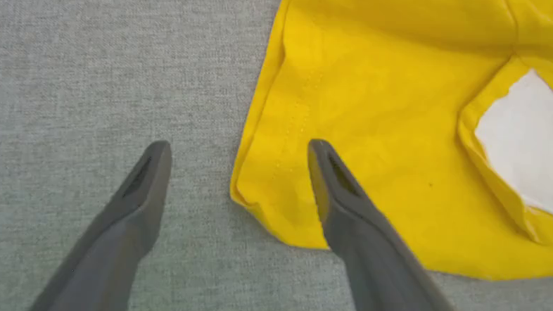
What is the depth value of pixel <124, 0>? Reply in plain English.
144mm, roughly.
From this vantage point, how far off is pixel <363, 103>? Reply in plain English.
157mm or so.
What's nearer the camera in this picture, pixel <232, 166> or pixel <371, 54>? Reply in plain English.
It's pixel <232, 166>.
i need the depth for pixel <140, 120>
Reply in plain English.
Close to 131mm.
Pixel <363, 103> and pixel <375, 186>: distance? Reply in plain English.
Close to 36mm.
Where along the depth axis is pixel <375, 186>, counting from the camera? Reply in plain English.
It's about 147mm away.
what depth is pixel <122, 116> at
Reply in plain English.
Roughly 130mm.
